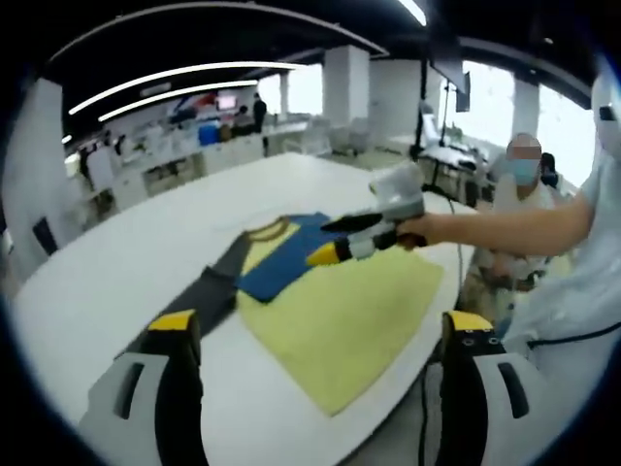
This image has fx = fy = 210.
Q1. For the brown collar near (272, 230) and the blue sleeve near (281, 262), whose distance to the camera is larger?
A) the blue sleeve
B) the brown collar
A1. B) the brown collar

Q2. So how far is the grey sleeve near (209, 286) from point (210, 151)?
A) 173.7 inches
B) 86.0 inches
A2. B) 86.0 inches

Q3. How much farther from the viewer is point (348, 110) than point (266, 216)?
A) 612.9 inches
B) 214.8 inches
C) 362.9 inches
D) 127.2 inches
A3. D) 127.2 inches

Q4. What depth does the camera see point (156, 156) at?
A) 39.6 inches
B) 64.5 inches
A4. B) 64.5 inches

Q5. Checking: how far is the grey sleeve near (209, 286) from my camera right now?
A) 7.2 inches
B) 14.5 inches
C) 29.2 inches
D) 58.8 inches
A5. B) 14.5 inches

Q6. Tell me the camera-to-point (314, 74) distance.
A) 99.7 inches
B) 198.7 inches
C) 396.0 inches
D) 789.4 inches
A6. B) 198.7 inches

